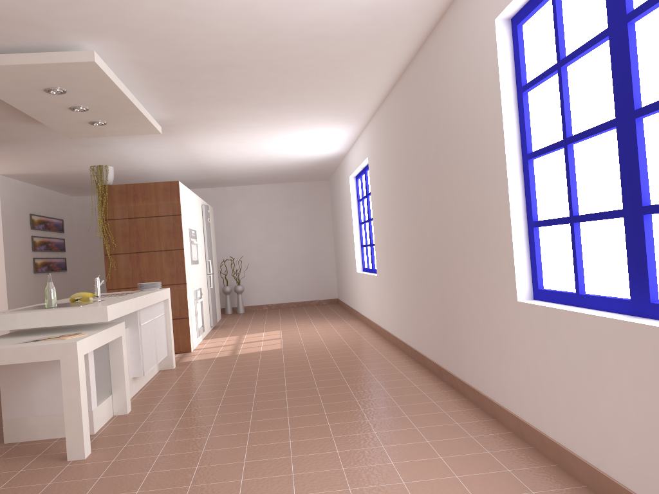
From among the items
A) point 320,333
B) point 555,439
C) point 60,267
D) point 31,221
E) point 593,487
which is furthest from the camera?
point 60,267

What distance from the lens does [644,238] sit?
1.99 metres

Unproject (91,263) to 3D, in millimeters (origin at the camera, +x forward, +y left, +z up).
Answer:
(11083, 4631, -319)

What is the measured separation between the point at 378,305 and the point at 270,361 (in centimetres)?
175

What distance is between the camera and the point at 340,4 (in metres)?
3.40

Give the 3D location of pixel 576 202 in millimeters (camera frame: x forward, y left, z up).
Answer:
(2456, -1062, 190)

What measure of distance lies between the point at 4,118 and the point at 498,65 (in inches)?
179

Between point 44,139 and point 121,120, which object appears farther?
point 44,139

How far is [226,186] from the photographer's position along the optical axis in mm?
11358

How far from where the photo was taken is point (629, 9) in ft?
6.55

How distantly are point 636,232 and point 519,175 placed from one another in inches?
36.5

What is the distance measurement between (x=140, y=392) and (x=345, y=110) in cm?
339

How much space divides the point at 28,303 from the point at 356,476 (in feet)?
25.5

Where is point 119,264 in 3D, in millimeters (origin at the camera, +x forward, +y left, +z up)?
(6555, 2413, -203)

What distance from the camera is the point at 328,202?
11543mm

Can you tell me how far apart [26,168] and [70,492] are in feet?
20.6

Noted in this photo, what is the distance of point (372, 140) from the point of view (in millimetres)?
6452

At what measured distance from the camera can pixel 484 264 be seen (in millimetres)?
3299

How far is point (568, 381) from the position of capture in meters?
2.42

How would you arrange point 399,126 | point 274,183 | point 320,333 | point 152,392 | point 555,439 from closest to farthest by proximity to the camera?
point 555,439 → point 152,392 → point 399,126 → point 320,333 → point 274,183

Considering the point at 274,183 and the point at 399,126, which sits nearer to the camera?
the point at 399,126

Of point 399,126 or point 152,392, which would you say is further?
point 399,126

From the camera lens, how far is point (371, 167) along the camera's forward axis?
670 cm
